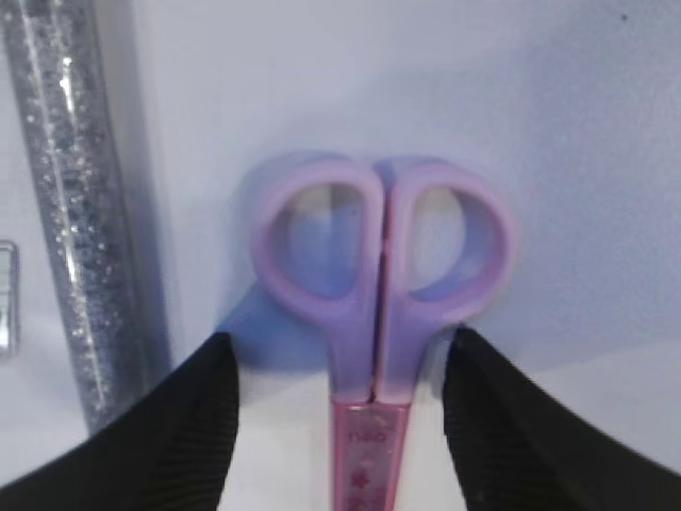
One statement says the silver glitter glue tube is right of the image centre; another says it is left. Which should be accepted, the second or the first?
the second
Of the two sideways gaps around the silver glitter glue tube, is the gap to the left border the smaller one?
yes
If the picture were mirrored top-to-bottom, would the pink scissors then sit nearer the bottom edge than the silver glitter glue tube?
no
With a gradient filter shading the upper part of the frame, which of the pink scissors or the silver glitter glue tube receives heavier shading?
the silver glitter glue tube
